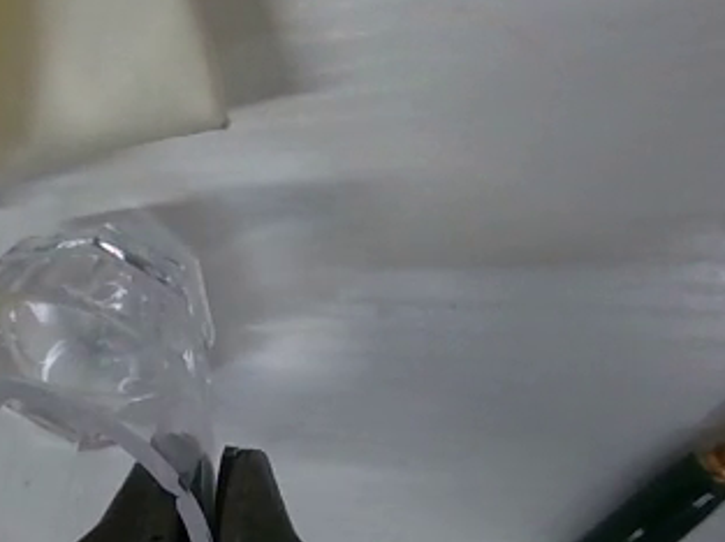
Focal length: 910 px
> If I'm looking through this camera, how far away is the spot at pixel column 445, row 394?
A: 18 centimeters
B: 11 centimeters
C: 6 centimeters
A
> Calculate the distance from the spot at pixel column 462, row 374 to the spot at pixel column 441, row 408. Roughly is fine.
1 centimeter
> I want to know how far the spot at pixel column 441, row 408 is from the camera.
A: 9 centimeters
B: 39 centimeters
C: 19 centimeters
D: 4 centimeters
C
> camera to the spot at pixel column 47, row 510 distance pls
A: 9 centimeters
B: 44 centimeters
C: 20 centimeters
C
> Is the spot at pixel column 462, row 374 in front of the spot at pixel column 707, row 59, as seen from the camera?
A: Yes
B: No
B
